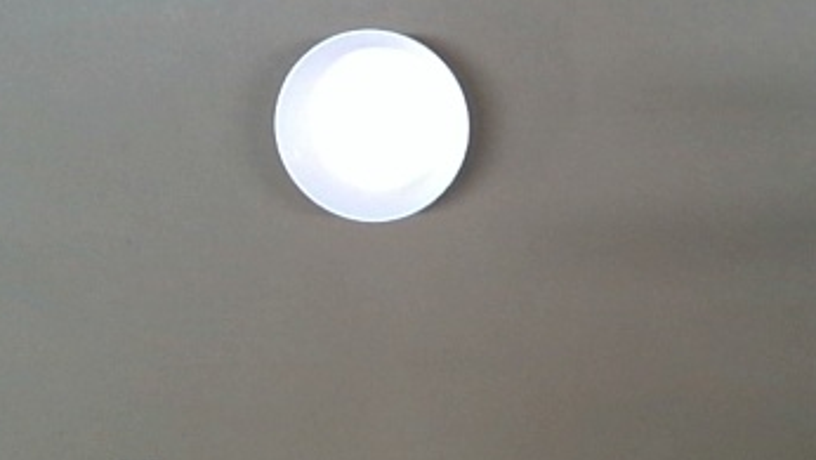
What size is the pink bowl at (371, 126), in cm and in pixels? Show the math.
Actual size ≈ 12.6 cm
Opposite edges: (274, 126), (470, 126)
Apparent size = 470 - 274 = 196 px
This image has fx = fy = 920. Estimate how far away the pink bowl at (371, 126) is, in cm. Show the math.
Distance = focal length * actual size / apparent size = 920 * 12.6 / 196 = 59.1 cm
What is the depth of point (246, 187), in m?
0.611
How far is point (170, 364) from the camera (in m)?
0.634
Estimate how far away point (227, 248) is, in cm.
61.9
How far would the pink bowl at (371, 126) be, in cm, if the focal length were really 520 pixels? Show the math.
Distance = focal length * actual size / apparent size = 520 * 12.6 / 196 = 33.4 cm
